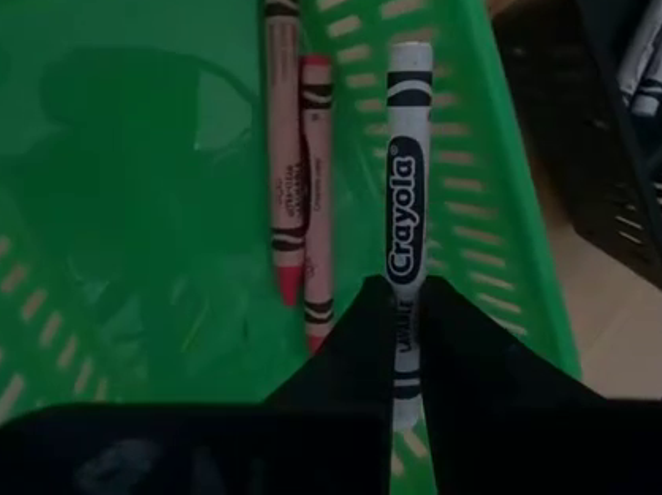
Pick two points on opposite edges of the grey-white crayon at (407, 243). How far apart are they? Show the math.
Real size ≈ 7.1 cm
Edges: (406, 427), (409, 43)
Apparent size = √((409 − 406)² + (427 − 43)²) = 384 px
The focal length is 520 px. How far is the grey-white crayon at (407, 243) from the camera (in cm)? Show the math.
Depth = focal length × real size / apparent size = 520 × 7.1 / 384 = 9.6 cm
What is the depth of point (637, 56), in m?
0.179
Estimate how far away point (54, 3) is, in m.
0.116
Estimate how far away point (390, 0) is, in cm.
10.7
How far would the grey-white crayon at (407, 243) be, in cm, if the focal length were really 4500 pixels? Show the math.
Depth = focal length × real size / apparent size = 4500 × 7.1 / 384 = 83.2 cm
